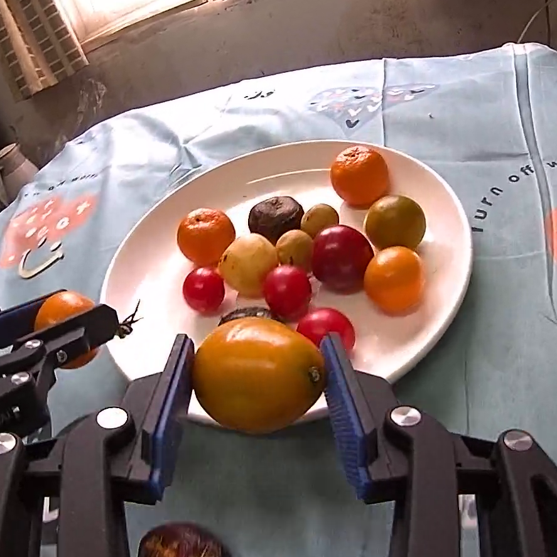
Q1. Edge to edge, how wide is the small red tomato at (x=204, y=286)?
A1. Around 1.1in across.

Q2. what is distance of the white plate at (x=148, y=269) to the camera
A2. Close to 11.8in.

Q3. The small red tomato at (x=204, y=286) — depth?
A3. Close to 9.7in.

